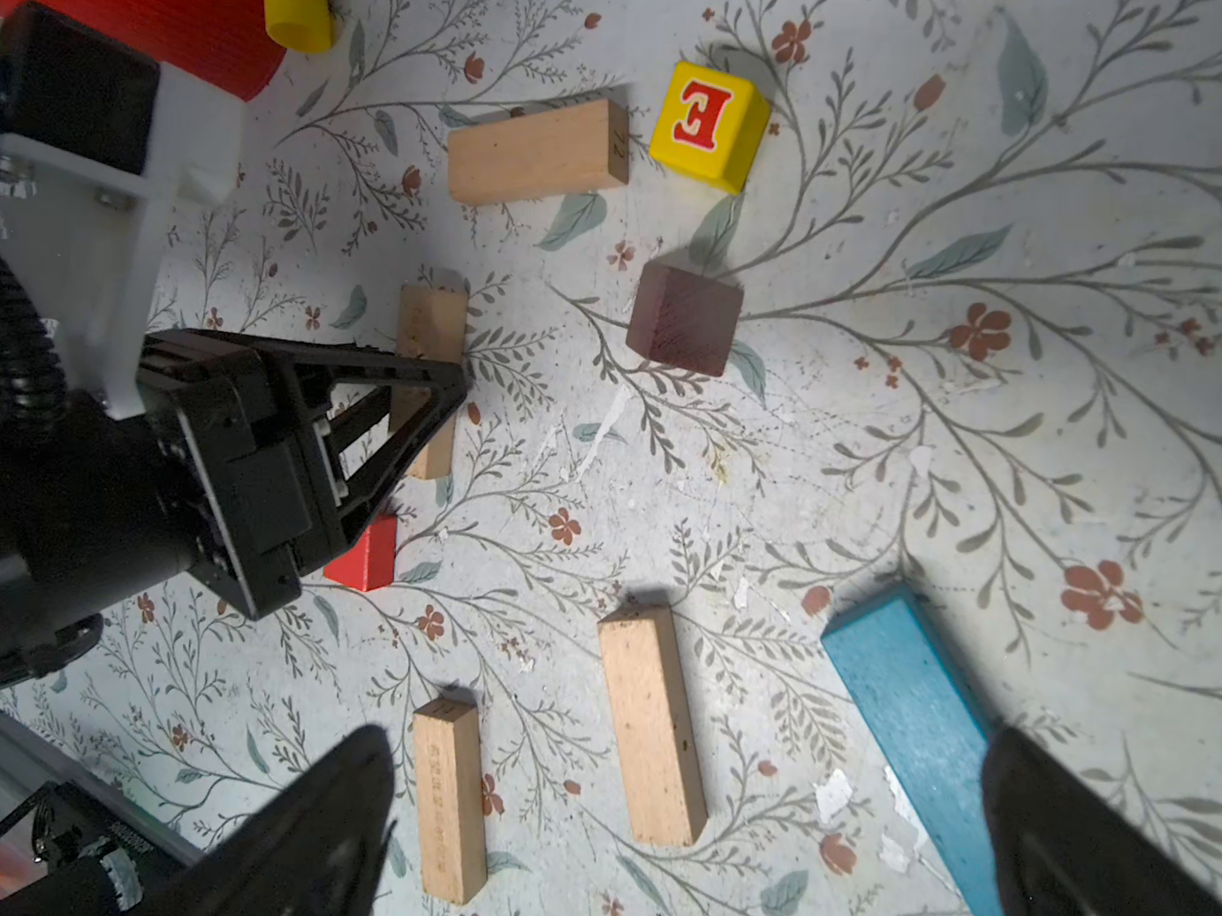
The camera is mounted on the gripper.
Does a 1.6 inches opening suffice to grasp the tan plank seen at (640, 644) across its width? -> yes
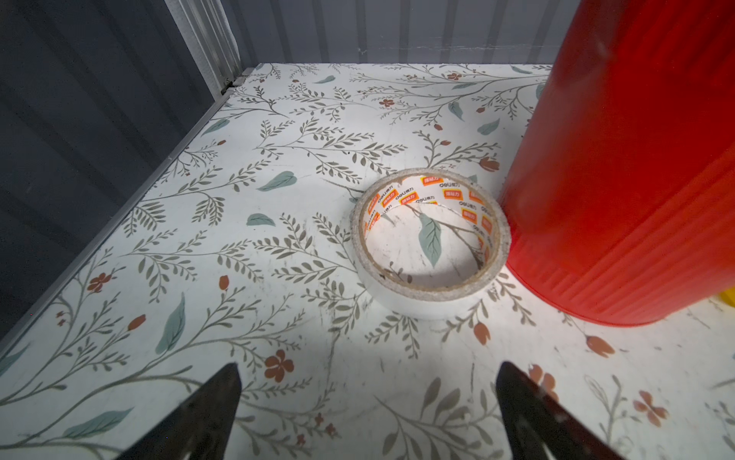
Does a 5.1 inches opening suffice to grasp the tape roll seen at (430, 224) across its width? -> yes
